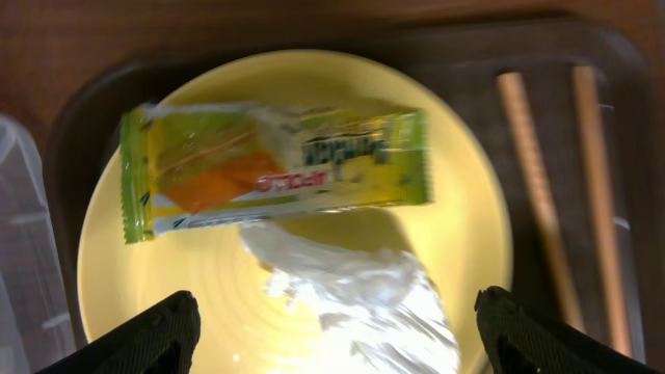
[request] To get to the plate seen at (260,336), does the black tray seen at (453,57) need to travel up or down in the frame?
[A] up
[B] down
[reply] [B]
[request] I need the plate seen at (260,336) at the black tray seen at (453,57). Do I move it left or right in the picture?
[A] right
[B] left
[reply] [A]
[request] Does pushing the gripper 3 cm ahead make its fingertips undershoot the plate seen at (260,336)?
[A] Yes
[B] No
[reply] [A]
